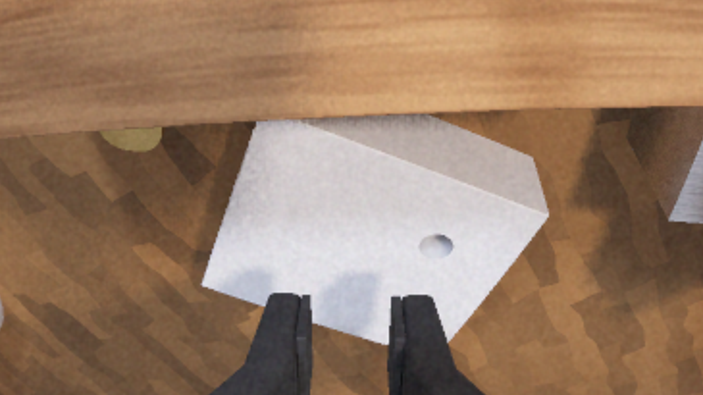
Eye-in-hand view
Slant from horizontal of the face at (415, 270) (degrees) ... 0°
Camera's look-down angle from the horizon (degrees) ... 52°
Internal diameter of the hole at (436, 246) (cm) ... 1.0cm
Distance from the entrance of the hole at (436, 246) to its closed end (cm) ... 1.0cm
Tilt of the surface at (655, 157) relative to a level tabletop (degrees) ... 90°
